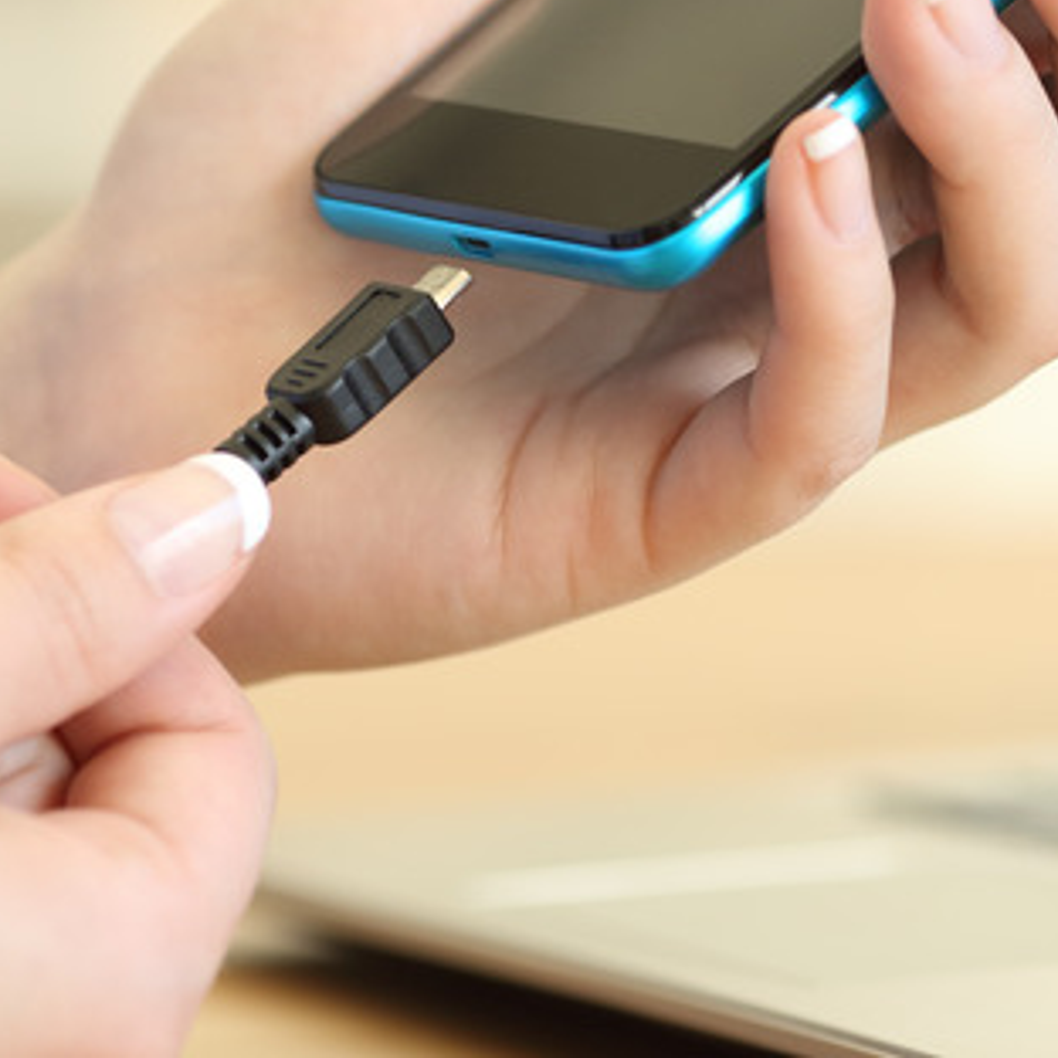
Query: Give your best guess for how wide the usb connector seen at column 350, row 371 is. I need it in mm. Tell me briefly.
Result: Around 10 millimetres, I'd say.
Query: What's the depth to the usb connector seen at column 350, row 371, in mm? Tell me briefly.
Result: Looks like 456 millimetres.
